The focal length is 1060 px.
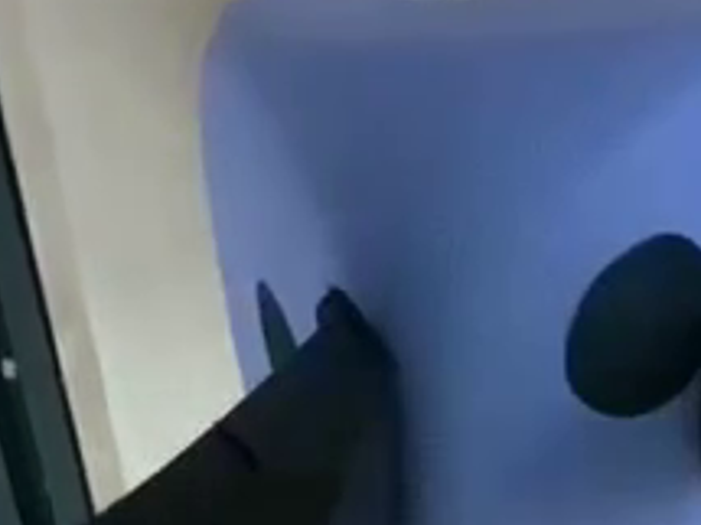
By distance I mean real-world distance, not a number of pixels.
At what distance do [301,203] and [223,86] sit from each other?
2.1 centimetres

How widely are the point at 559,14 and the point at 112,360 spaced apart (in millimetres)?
96

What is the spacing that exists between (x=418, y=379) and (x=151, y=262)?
2.98 inches

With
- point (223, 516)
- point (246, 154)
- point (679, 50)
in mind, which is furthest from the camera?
point (246, 154)

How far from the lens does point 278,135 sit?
100 mm

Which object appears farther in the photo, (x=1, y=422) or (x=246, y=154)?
(x=1, y=422)

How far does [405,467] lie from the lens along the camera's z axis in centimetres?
9.3

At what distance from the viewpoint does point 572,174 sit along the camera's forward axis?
85 mm

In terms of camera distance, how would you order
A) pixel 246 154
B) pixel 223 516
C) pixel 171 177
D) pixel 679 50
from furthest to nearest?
pixel 171 177 > pixel 246 154 > pixel 679 50 > pixel 223 516

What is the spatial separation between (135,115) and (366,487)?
0.08 meters

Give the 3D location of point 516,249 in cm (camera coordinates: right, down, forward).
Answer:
(1.4, -0.1, 8.6)

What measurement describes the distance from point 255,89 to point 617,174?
0.121 feet

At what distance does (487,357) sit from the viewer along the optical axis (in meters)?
0.09

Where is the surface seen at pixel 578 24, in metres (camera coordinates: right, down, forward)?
(0.020, -0.021, 0.091)

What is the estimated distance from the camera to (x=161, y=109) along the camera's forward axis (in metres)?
0.14

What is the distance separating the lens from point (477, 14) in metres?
0.10

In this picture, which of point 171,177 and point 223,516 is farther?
point 171,177

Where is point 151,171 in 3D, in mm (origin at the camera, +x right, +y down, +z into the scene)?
(-27, -13, 149)

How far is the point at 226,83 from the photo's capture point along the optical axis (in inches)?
4.33

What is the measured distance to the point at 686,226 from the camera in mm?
89

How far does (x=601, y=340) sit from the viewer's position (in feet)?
0.29

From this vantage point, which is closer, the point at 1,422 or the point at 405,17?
the point at 405,17

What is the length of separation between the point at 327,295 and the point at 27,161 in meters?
0.07
